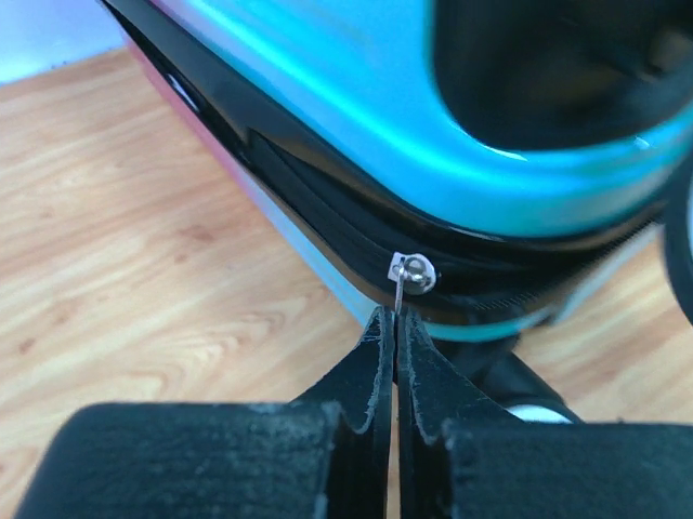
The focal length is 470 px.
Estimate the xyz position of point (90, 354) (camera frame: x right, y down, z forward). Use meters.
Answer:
(-0.143, 0.054, 0.279)

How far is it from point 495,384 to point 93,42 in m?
0.472

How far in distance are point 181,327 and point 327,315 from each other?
0.085 meters

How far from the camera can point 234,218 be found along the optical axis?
0.319 metres

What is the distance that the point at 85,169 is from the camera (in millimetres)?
363

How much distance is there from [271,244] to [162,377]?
98 mm

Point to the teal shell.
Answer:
(365, 97)

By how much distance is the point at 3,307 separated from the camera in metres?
0.305

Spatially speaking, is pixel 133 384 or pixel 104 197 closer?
pixel 133 384

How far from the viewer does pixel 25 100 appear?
417 mm

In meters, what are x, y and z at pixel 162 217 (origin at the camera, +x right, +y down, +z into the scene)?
(-0.121, -0.028, 0.328)

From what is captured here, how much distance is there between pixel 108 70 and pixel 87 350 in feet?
0.878

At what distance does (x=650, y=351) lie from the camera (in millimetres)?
232

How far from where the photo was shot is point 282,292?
284 mm

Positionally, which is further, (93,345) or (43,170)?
(43,170)

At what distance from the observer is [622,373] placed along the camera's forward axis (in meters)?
0.228

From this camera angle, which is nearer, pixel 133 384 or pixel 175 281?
pixel 133 384

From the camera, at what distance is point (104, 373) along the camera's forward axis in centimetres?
27.2
